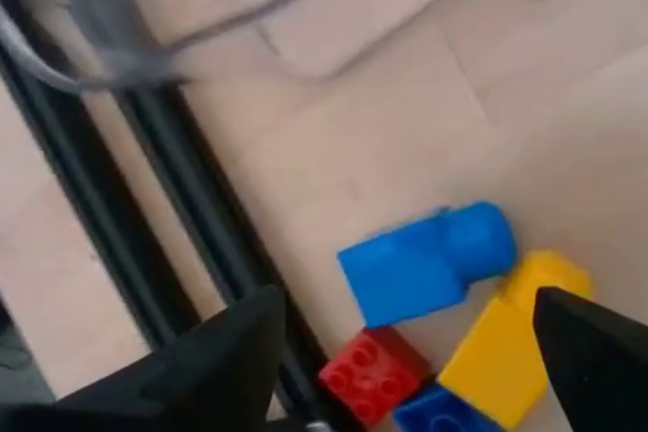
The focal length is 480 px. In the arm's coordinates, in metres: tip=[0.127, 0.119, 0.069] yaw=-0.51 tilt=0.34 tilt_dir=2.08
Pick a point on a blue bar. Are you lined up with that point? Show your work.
Blue bar: pixel (422, 262)
Spot straight below the gripper: (442, 259)
Offset right in the image ≈ -0.007 m
Offset up in the image ≈ -0.002 m
Image right, in the arm's axes = (cos(yaw), sin(yaw)) = (cos(-0.51), sin(-0.51)) = (0.873, -0.488)
Image up, in the arm's axes = (-sin(yaw), cos(yaw)) = (0.488, 0.873)
Move = offset right · image right + offset up · image up = -0.007 · (0.873, -0.488) + (-0.002) · (0.488, 0.873) = (-0.007, 0.002) m
New position = tip + move = (0.127, 0.119) + (-0.007, 0.002) = (0.120, 0.121) m
Length of the move = √((-0.007)² + 0.002²) = 0.007 m
Lined up (within 0.02 m)? 0.007 < 0.02, so yes
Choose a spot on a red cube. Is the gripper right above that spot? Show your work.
Red cube: pixel (370, 374)
Spot straight below the gripper: (442, 259)
Offset right in the image ≈ -0.029 m
Offset up in the image ≈ -0.051 m
Image right, in the arm's axes = (cos(yaw), sin(yaw)) = (cos(-0.51), sin(-0.51)) = (0.873, -0.488)
Image up, in the arm's axes = (-sin(yaw), cos(yaw)) = (0.488, 0.873)
Move = offset right · image right + offset up · image up = -0.029 · (0.873, -0.488) + (-0.051) · (0.488, 0.873) = (-0.050, -0.030) m
New position = tip + move = (0.127, 0.119) + (-0.050, -0.030) = (0.077, 0.089) m
Length of the move = √((-0.050)² + (-0.030)²) = 0.058 m
Lined up (within 0.02 m)? 0.058 ≥ 0.02, so no
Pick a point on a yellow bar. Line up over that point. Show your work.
Yellow bar: pixel (514, 347)
Spot straight below the gripper: (442, 259)
Offset right in the image ≈ 0.025 m
Offset up in the image ≈ -0.028 m
Image right, in the arm's axes = (cos(yaw), sin(yaw)) = (cos(-0.51), sin(-0.51)) = (0.873, -0.488)
Image up, in the arm's axes = (-sin(yaw), cos(yaw)) = (0.488, 0.873)
Move = offset right · image right + offset up · image up = 0.025 · (0.873, -0.488) + (-0.028) · (0.488, 0.873) = (0.008, -0.037) m
New position = tip + move = (0.127, 0.119) + (0.008, -0.037) = (0.135, 0.082) m
Length of the move = √(0.008² + (-0.037)²) = 0.038 m
Lined up before moving (within 0.02 m)? 0.038 ≥ 0.02, so no
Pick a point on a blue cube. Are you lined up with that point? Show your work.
Blue cube: pixel (446, 431)
Spot straight below the gripper: (442, 259)
Offset right in the image ≈ 0.002 m
Offset up in the image ≈ -0.067 m
Image right, in the arm's axes = (cos(yaw), sin(yaw)) = (cos(-0.51), sin(-0.51)) = (0.873, -0.488)
Image up, in the arm's axes = (-sin(yaw), cos(yaw)) = (0.488, 0.873)
Move = offset right · image right + offset up · image up = 0.002 · (0.873, -0.488) + (-0.067) · (0.488, 0.873) = (-0.031, -0.059) m
New position = tip + move = (0.127, 0.119) + (-0.031, -0.059) = (0.096, 0.060) m
Length of the move = √((-0.031)² + (-0.059)²) = 0.067 m
Lined up (within 0.02 m)? 0.067 ≥ 0.02, so no
